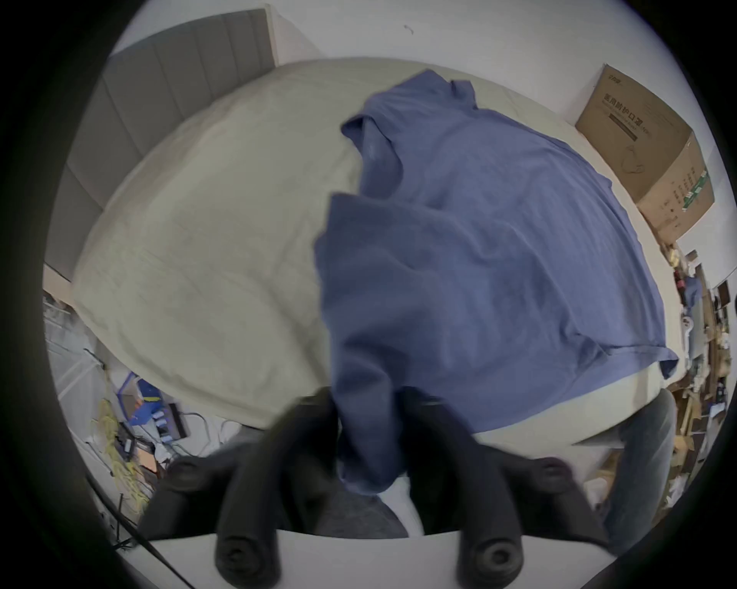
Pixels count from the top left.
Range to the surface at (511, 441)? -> Its depth is about 0.134 meters.
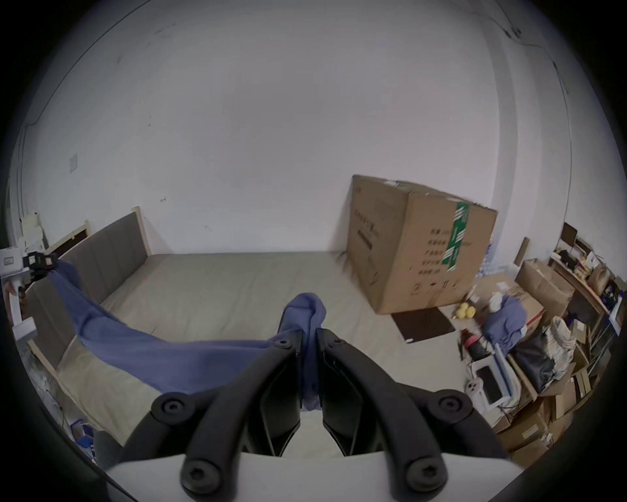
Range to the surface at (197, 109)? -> Its depth is about 0.733 meters.
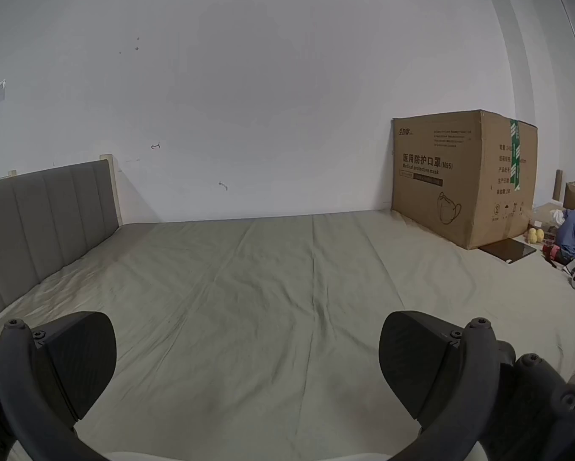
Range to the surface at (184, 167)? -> Its depth is about 1.058 meters.
